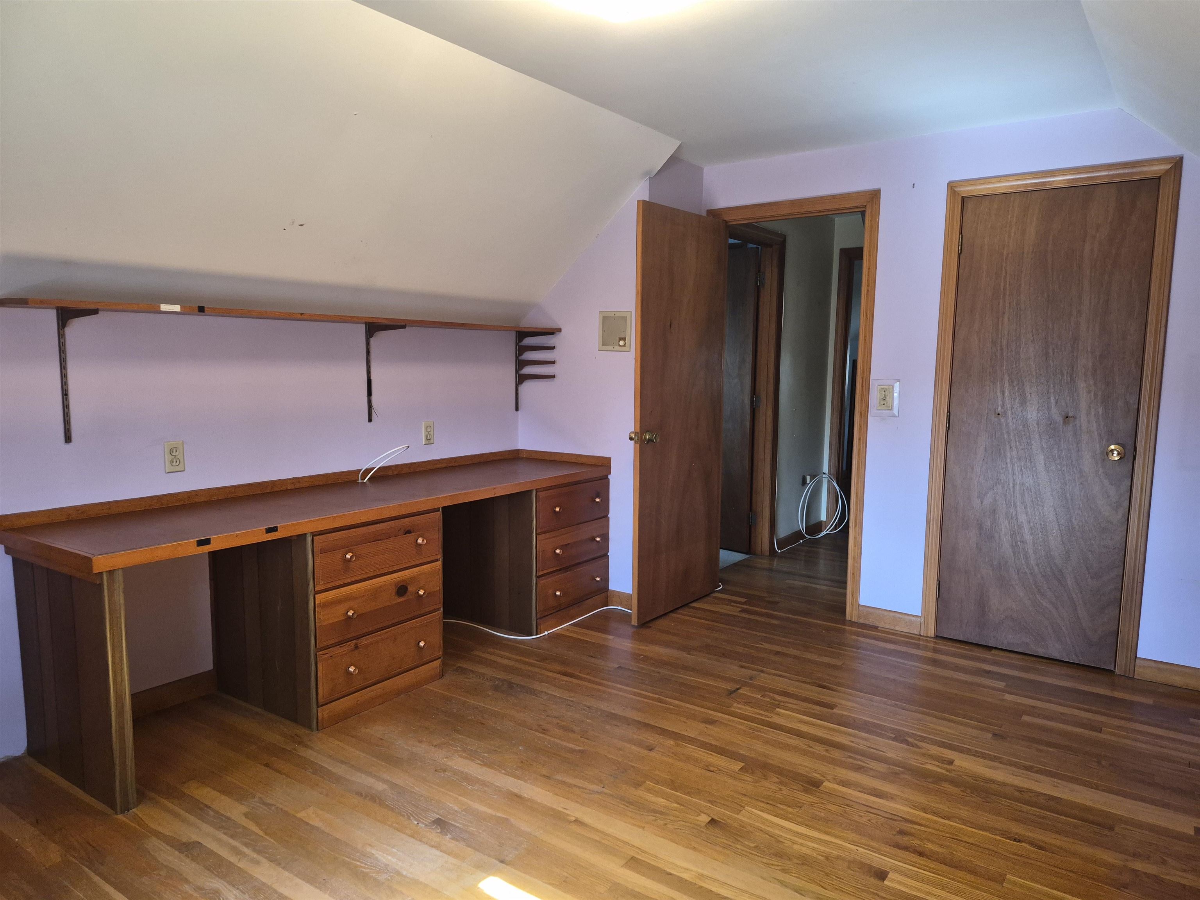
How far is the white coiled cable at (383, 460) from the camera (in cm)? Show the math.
Opposite edges: (358, 483), (407, 444)
Physical size ~ 27.8 cm
Size in the image = sqrt((407 - 358)**2 + (483 - 444)**2) = 63 px
Focal length ~ 800 px
Depth = focal length * physical size / size in the image = 800 * 27.8 / 63 = 353.0 cm
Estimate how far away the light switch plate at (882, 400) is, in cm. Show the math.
Opposite edges: (884, 379), (884, 417)
Physical size ~ 18.5 cm
Size in the image = 417 - 379 = 38 px
Depth = focal length * physical size / size in the image = 800 * 18.5 / 38 = 389.5 cm
